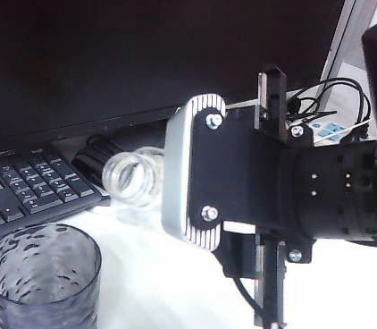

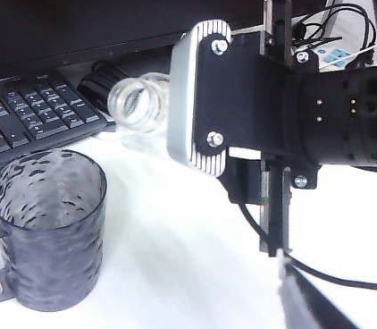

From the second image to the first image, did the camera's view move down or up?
Up
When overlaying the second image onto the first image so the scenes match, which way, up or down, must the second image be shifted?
Down
